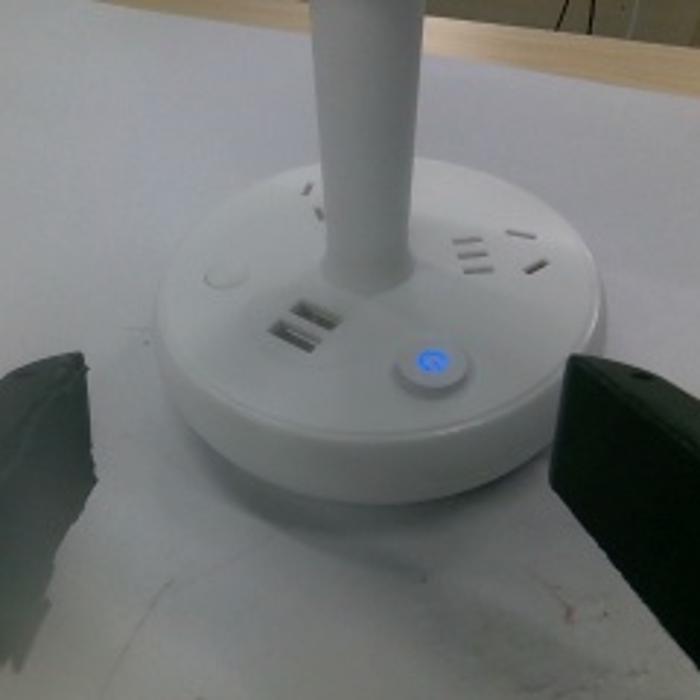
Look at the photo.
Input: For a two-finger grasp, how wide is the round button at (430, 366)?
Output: 15 millimeters
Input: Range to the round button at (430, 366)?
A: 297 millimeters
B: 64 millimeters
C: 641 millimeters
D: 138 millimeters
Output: D
